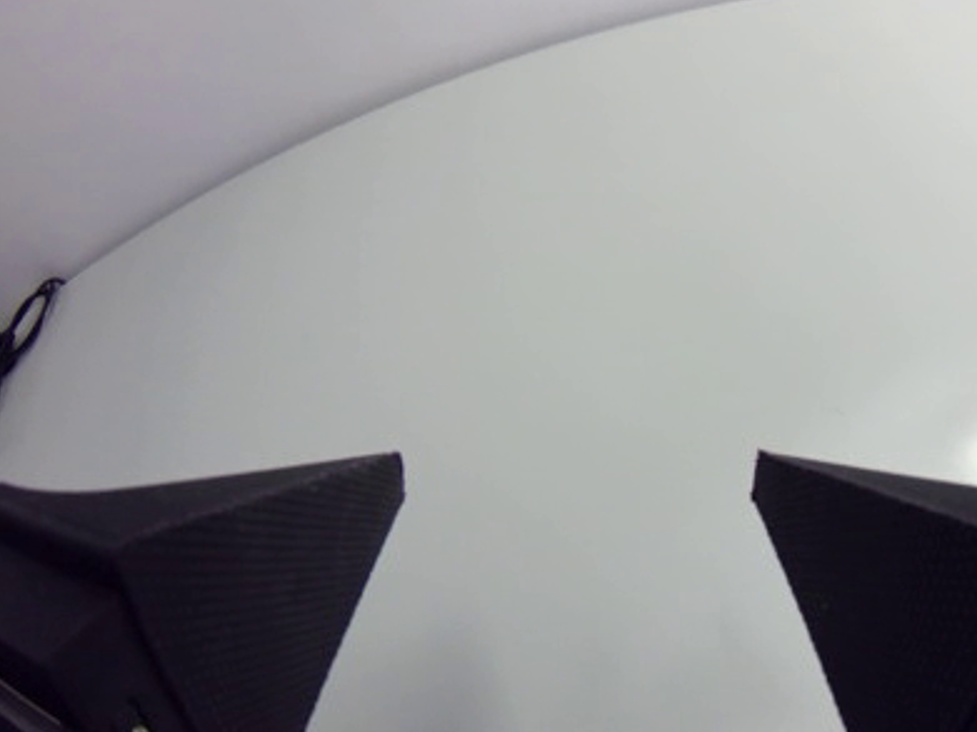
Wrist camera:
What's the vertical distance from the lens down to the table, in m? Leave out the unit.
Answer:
0.230
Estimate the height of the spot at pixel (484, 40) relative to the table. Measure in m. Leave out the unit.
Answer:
0.023
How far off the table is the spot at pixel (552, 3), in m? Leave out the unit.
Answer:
0.039
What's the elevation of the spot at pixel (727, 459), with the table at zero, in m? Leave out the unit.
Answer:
0.000
